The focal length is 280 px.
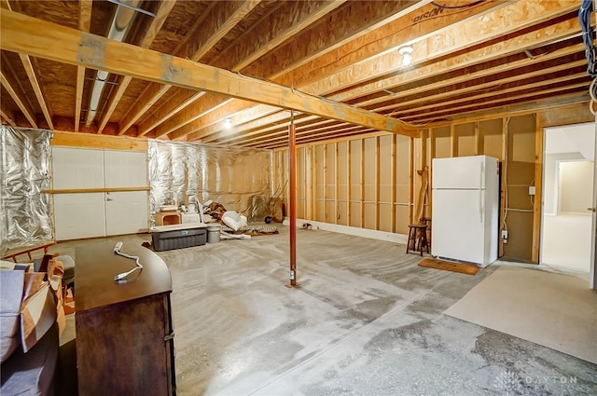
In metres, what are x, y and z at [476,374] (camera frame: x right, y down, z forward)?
(1.20, 1.19, 1.90)

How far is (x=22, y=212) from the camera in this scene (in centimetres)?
565

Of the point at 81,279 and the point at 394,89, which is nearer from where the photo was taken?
the point at 81,279

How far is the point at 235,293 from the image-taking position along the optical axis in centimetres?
325

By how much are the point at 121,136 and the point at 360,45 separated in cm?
639

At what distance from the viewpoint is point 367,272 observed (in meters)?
4.02

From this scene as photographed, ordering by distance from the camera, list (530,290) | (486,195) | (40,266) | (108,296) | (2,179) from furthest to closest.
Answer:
(2,179) > (486,195) > (530,290) > (40,266) > (108,296)

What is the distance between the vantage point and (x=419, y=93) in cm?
393

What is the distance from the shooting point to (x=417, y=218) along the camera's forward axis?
5.73 metres

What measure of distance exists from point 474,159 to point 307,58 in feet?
10.1

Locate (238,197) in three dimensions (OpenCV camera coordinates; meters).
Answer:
(-1.90, -0.03, 8.83)

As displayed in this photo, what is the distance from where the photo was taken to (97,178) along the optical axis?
6508mm

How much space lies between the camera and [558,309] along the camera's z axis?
2816 mm

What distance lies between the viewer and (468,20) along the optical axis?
203 centimetres

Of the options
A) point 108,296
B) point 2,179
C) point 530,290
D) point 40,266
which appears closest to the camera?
point 108,296

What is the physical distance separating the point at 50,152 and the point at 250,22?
6.02 m

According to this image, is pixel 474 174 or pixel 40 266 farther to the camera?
pixel 474 174

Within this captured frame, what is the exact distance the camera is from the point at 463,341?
2.28 metres

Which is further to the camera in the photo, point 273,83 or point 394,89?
point 394,89

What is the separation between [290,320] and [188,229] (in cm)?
370

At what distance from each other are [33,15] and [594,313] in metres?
5.81

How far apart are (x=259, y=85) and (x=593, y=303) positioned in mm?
4224

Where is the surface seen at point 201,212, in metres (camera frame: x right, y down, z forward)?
(-2.43, 0.37, 6.99)
